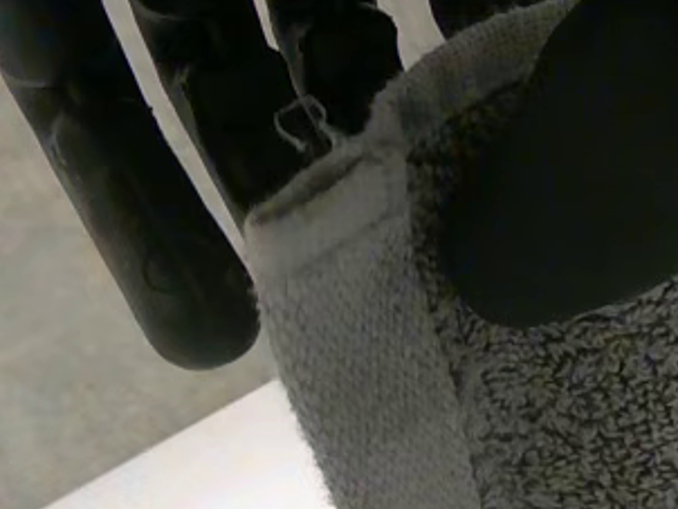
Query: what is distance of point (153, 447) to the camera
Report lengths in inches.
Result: About 28.5 in.
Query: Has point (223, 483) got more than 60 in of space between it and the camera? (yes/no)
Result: No.
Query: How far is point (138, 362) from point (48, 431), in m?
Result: That's roughly 0.086 m.
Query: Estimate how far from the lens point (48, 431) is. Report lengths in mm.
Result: About 703 mm from the camera.
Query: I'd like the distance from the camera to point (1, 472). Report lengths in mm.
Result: 698 mm, roughly.
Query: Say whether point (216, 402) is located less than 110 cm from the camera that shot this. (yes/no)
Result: Yes.
